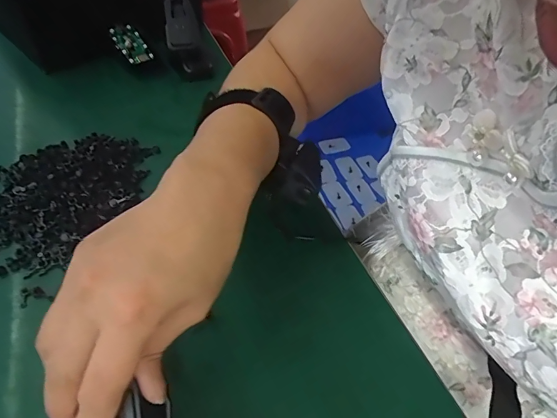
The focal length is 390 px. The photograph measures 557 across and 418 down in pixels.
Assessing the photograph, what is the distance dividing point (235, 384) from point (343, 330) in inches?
3.80

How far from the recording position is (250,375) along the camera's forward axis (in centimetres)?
31.0

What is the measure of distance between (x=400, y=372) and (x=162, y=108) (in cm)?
34.6

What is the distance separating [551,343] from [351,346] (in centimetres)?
16.3

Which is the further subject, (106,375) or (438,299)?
(438,299)

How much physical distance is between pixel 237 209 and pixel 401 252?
0.567ft

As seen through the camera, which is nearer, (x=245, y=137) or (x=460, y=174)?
(x=460, y=174)

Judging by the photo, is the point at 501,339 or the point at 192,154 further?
the point at 192,154

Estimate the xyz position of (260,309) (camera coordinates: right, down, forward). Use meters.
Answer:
(-0.015, 0.082, 0.314)

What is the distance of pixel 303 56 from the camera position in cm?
32.0

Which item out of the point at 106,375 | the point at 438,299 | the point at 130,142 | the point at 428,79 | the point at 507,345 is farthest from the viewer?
the point at 130,142

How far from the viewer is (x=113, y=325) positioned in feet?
0.527

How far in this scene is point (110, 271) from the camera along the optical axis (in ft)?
0.555

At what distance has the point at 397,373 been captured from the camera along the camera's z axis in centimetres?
30.0

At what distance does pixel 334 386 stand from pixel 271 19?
1768 millimetres

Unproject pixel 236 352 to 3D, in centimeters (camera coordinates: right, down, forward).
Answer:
(-3.4, 11.6, 31.1)

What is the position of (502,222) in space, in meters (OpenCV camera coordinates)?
(0.115, 0.007, 0.197)

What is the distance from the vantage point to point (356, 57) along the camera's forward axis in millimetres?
325

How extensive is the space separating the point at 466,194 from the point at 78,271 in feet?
0.653

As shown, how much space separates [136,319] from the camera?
0.531 feet

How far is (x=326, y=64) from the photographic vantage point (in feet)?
1.067

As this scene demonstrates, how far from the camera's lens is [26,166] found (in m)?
0.332

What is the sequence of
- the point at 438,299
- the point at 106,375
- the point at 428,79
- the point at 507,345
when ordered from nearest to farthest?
the point at 106,375
the point at 507,345
the point at 428,79
the point at 438,299
